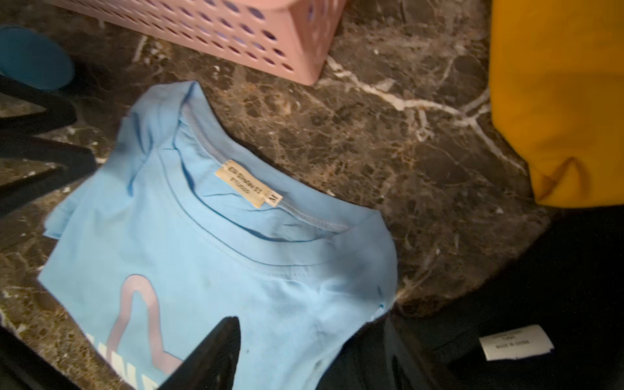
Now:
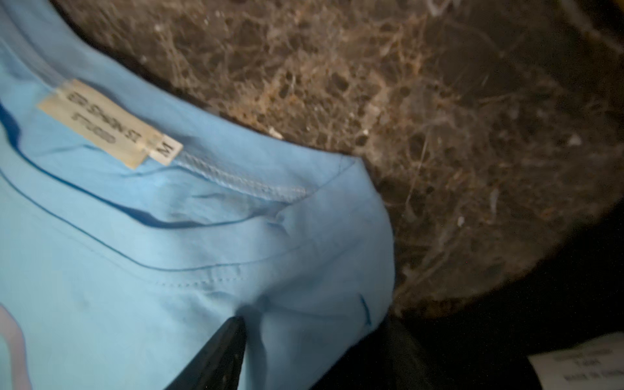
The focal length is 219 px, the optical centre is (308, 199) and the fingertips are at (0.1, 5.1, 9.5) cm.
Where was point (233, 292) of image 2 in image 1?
[302, 282]
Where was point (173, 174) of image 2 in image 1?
[276, 211]
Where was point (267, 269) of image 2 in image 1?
[324, 269]
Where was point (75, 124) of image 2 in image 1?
[231, 183]
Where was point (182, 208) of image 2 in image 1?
[278, 230]
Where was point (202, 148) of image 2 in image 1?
[291, 199]
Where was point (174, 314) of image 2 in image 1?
[267, 292]
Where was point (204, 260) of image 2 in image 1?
[288, 261]
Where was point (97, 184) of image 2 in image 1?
[233, 214]
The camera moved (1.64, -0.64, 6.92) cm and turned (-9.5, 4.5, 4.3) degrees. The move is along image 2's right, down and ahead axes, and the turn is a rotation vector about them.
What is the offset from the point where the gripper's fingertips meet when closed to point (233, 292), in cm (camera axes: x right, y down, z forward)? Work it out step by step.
Match in image 1: (302, 282)
Lens distortion: small
Without the rotation = (302, 282) rotated by (9.5, -4.5, -4.3) degrees = (290, 244)
Shift in x = 290 - 233 = 57 px
Pixels from centre = 290 - 308 = -18 px
Depth = (focal length * move right - pixels from centre * move ahead) / shift = (219 * 1.64 - (-18) * 6.92) / 57 = (359.16 - (-124.56)) / 57 = 483.72 / 57 = 8.5 cm
Right of the camera ~ -2.9 cm
Down from the camera ~ 3.4 cm
Offset = (right, down, depth) - fingertips = (-2.9, 3.4, 8.5) - (0.1, 5.1, 9.5) = (-3.0, -1.7, -1.0) cm
Between the fingers? no
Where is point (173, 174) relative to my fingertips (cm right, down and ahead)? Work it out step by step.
Match in image 1: (276, 211)
Lens distortion: small
Without the rotation = (276, 211) rotated by (9.5, -4.5, -4.3) degrees = (258, 178)
Shift in x = 258 - 173 = 85 px
Pixels from centre = 258 - 308 = -50 px
Depth = (focal length * move right - pixels from centre * move ahead) / shift = (219 * 1.64 - (-50) * 6.92) / 85 = (359.16 - (-346)) / 85 = 705.16 / 85 = 8.3 cm
Right of the camera = (x - centre x) * depth / focal length = (173 - 308) * 8.3 / 219 = -5.1 cm
Down from the camera = (y - centre y) * depth / focal length = (174 - 199) * 8.3 / 219 = -0.9 cm
Offset = (right, down, depth) - fingertips = (-5.1, -0.9, 8.3) - (0.1, 5.1, 9.5) = (-5.2, -6.0, -1.2) cm
Between the fingers? no
